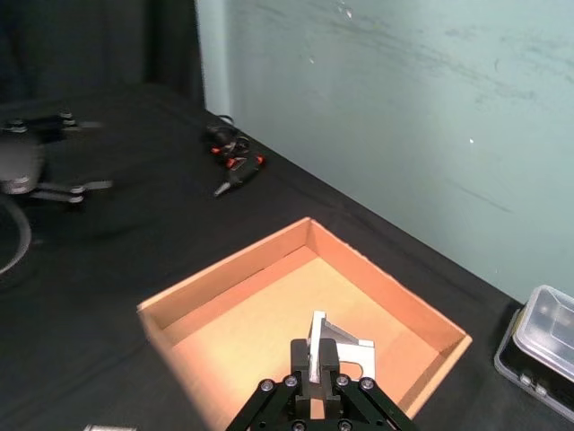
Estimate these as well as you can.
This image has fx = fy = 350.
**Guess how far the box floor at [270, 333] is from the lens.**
32.7 cm.

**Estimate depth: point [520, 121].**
55.9 cm.

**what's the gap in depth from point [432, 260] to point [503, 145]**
16.1 cm.

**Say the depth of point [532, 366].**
29.8 cm.

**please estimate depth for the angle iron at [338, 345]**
15.5 cm.

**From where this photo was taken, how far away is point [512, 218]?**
62.5 cm.

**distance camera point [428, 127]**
67.6 cm.

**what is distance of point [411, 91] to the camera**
67.4 cm.

